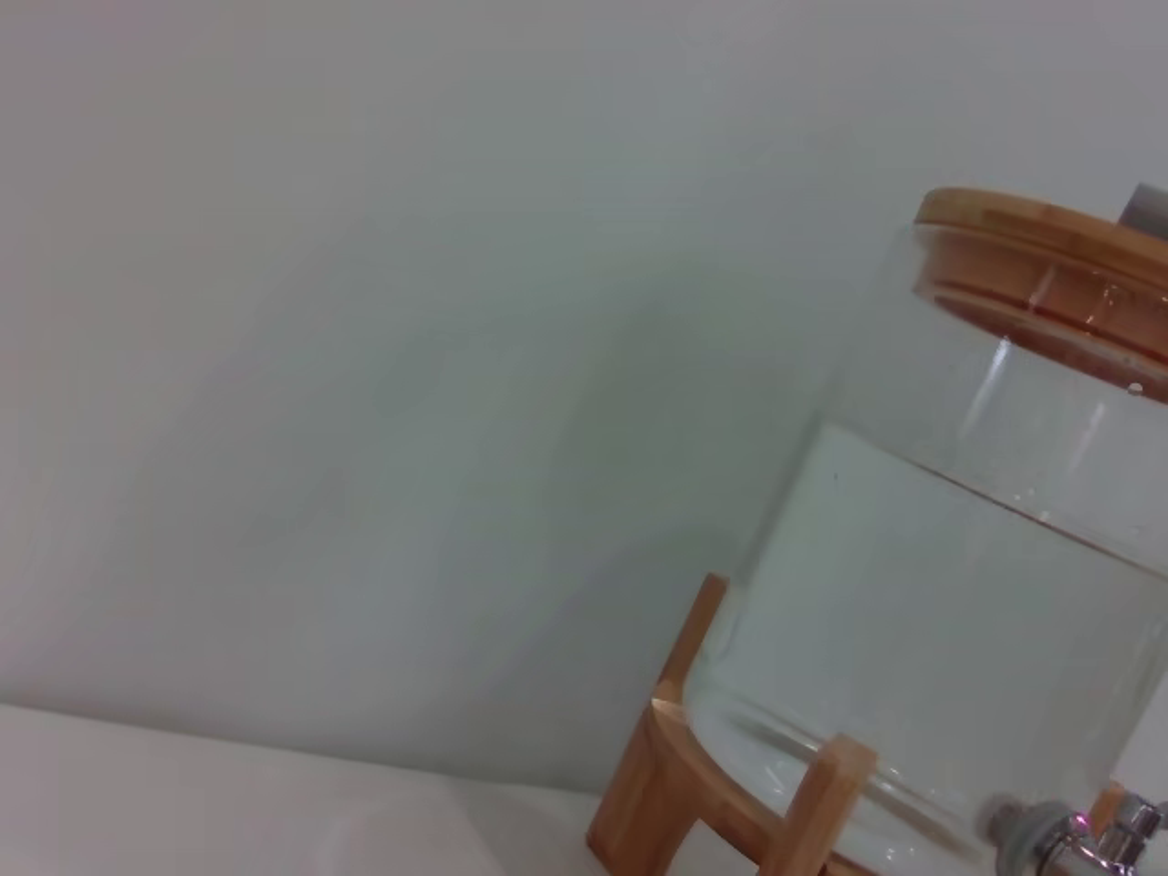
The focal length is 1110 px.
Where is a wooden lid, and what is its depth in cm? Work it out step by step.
Location: (1050, 247)
Edge pixels: (1027, 348), (1077, 211)
Apparent size = √((1077 − 1027)² + (348 − 211)²) = 146 px
True size ≈ 4.3 cm
Distance = focal length × true size ÷ apparent size = 1110 × 4.3 ÷ 146 = 32.7 cm
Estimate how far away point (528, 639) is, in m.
0.526
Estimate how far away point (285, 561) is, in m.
0.469
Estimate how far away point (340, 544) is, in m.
0.476
